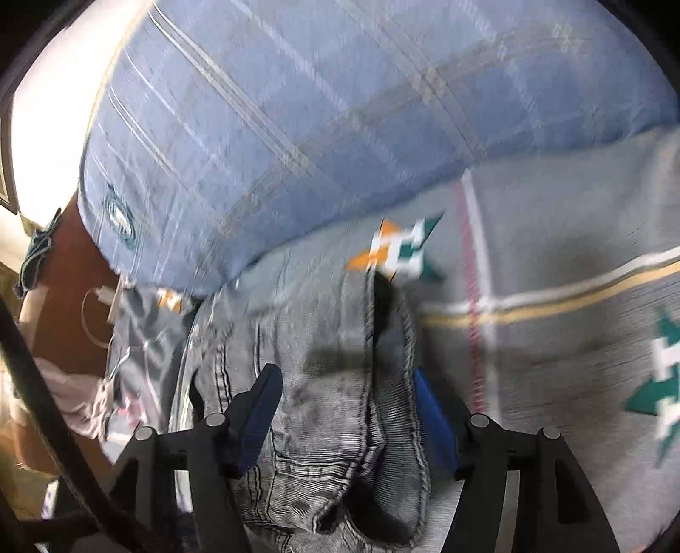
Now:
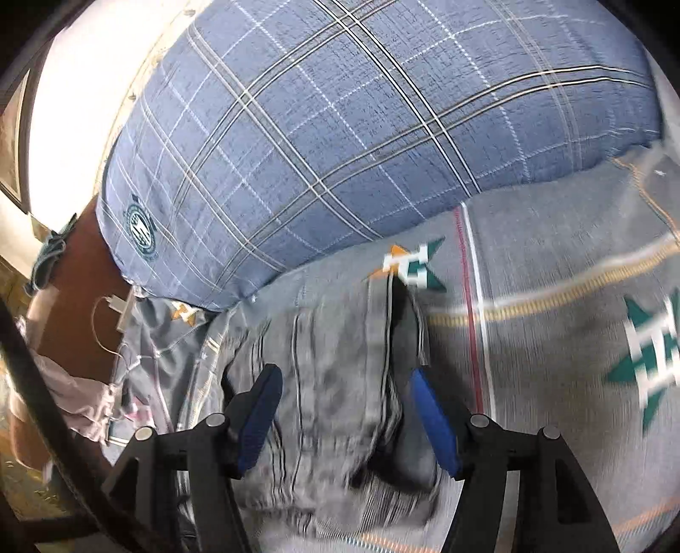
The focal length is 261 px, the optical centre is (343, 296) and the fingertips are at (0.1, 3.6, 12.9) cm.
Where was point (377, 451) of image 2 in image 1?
[355, 484]
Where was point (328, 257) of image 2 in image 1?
[312, 234]
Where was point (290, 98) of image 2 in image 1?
[258, 62]
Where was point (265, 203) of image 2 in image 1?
[238, 180]
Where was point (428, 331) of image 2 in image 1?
[422, 333]
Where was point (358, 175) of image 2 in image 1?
[342, 143]
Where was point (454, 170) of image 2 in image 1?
[455, 133]
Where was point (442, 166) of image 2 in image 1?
[440, 129]
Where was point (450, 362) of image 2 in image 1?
[447, 371]
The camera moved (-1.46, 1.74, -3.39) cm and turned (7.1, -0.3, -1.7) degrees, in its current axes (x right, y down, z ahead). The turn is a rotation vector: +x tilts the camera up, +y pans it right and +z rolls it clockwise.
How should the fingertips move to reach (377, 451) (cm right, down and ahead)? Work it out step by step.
Same point in image 1: (355, 484)
Lens distortion: too large to triangulate
Depth by eye ≈ 16.0 cm
Right of the camera ≈ 2.4 cm
Down from the camera ≈ 11.0 cm
From the fingertips = (right, down, depth) − fingertips = (2.4, 11.0, 16.0) − (0.1, 3.6, 12.9) = (2.3, 7.4, 3.1) cm
Is that point where the fingertips would close? no
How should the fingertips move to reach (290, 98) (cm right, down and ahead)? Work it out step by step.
Same point in image 1: (258, 62)
Lens distortion: too large to triangulate
Depth by eye ≈ 21.6 cm
Right of the camera ≈ -5.7 cm
Down from the camera ≈ -21.1 cm
From the fingertips = (right, down, depth) − fingertips = (-5.7, -21.1, 21.6) − (0.1, 3.6, 12.9) = (-5.8, -24.7, 8.7) cm
Is that point where the fingertips would close? no
